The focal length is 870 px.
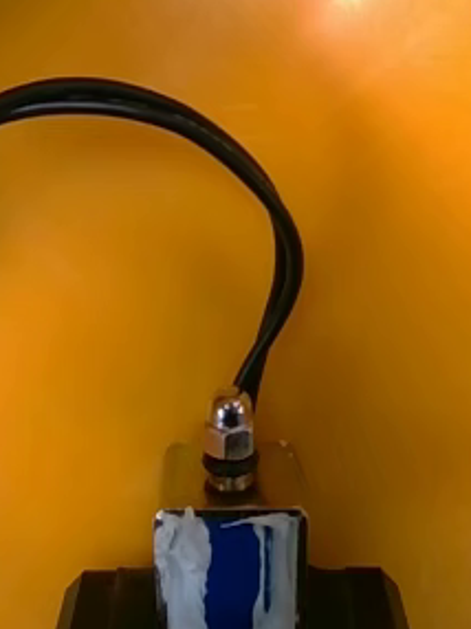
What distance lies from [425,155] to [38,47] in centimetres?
4.6

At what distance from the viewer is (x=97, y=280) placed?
0.10 meters

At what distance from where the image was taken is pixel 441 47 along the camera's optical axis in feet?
0.31

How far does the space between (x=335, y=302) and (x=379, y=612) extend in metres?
0.03

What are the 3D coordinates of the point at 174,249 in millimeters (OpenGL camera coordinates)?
(-7, 8, -101)

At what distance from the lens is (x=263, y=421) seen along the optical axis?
0.350ft

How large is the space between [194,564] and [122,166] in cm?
4.4

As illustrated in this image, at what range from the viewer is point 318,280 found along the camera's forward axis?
0.333ft

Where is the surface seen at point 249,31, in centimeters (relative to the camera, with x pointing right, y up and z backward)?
(0.2, 3.2, -9.4)

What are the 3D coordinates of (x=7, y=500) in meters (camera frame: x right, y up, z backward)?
(-0.028, -0.023, -0.112)

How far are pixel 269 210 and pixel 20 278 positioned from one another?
3.1 cm

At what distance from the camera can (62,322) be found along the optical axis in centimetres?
10.5

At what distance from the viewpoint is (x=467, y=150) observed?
0.316 ft

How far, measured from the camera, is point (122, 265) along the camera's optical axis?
0.10 m

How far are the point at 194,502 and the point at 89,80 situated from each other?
0.05m

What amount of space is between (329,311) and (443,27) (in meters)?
0.04

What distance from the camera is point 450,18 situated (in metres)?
0.09

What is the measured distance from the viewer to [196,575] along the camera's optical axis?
0.09 metres
